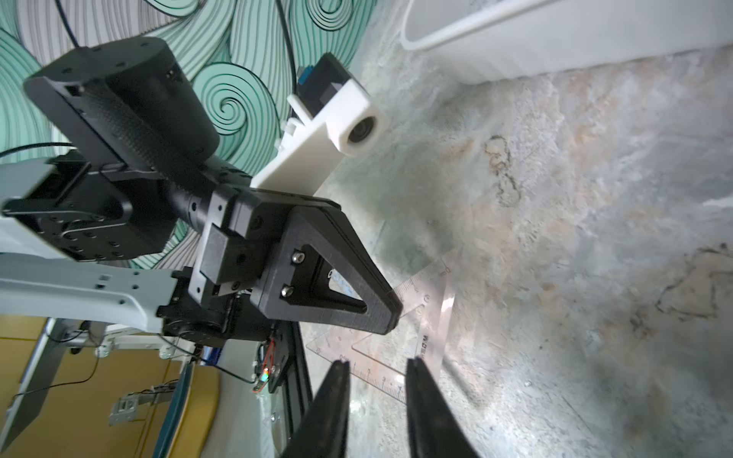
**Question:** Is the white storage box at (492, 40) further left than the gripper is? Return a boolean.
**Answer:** False

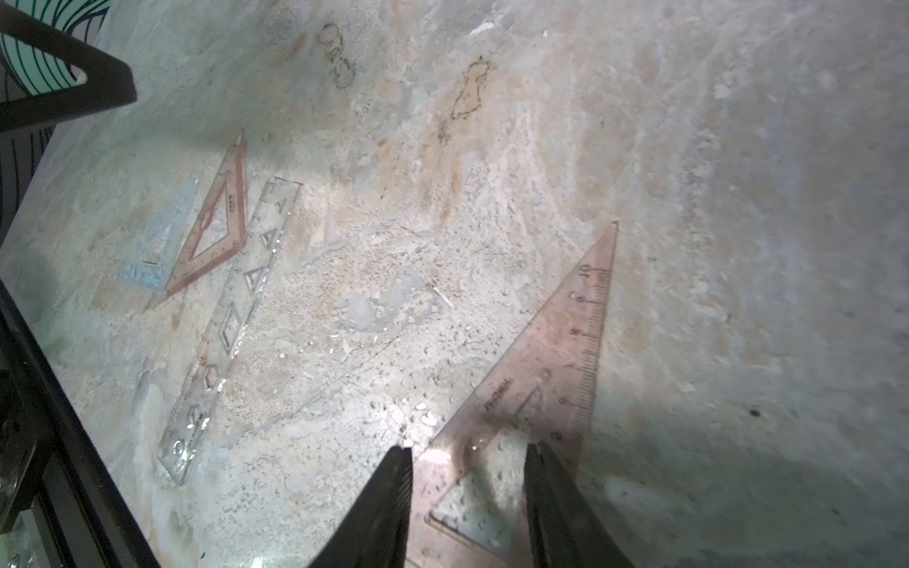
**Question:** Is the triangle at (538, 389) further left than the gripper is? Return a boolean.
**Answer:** False

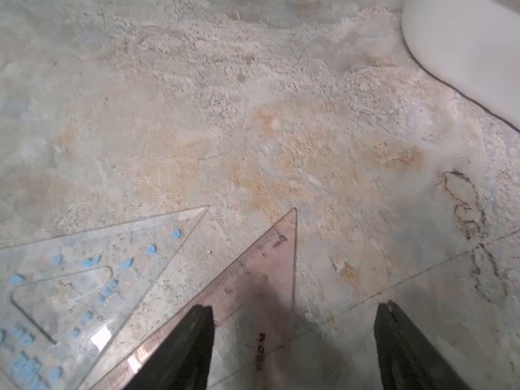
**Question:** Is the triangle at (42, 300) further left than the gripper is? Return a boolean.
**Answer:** True

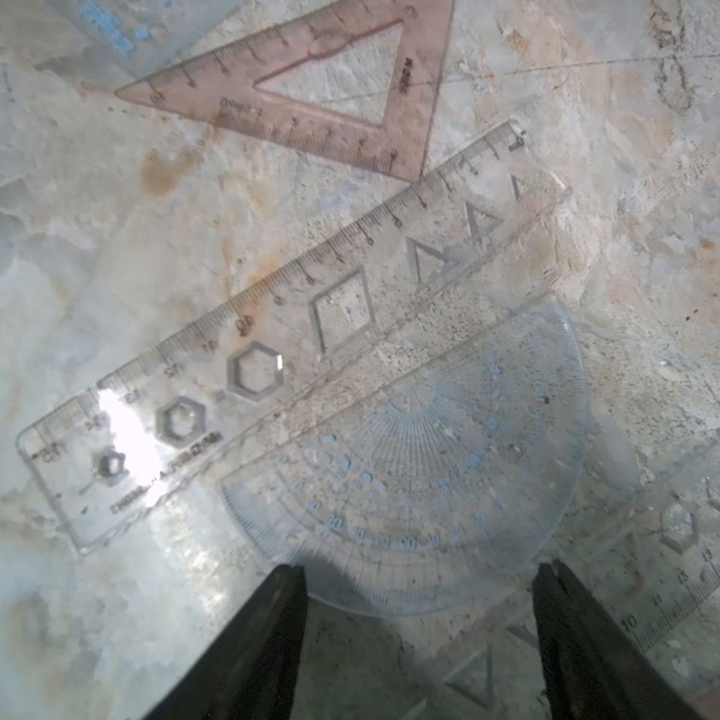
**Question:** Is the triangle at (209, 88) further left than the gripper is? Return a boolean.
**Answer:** True

